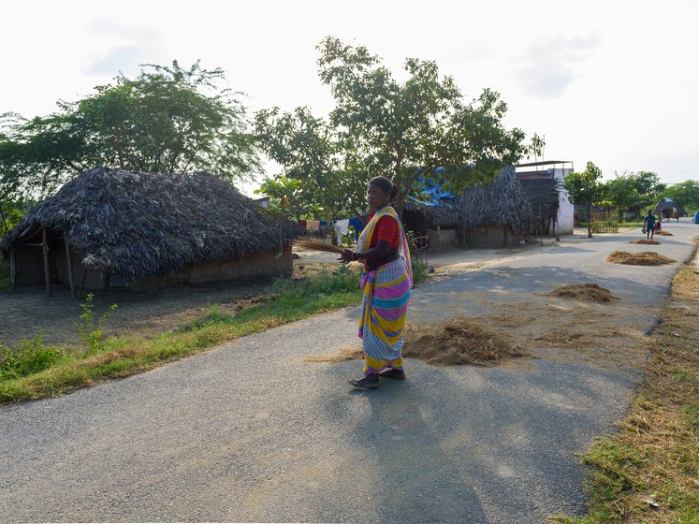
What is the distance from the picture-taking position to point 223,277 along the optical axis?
14.0 meters

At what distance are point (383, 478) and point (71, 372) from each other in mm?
3403

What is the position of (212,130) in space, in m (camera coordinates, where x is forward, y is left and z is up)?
(20.04, 5.43, 5.22)

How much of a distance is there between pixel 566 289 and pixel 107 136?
16351mm

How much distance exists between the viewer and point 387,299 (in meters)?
4.13

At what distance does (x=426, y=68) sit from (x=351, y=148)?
288 centimetres

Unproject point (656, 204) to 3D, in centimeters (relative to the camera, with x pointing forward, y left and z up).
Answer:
(6058, -3670, 688)

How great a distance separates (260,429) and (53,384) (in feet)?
7.46

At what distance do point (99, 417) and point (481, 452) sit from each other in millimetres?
2784

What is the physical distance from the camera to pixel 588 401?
385cm

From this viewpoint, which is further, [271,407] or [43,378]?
[43,378]

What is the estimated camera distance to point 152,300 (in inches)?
441

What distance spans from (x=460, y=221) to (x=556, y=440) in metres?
21.8

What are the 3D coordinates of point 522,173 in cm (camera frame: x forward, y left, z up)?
(3800, -1300, 664)

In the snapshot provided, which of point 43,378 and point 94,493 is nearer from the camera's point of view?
point 94,493

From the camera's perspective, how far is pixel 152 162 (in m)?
19.2

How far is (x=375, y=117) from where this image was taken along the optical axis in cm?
1330

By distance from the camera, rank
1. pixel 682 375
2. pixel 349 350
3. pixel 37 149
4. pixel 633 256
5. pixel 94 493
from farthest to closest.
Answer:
pixel 37 149 > pixel 633 256 > pixel 349 350 > pixel 682 375 > pixel 94 493

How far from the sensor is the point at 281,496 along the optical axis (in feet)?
8.57

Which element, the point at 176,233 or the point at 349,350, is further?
the point at 176,233

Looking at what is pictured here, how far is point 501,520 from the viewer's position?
2.38 metres

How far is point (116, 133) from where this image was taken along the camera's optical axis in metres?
18.1

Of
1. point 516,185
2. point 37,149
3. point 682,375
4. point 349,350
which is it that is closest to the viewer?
point 682,375
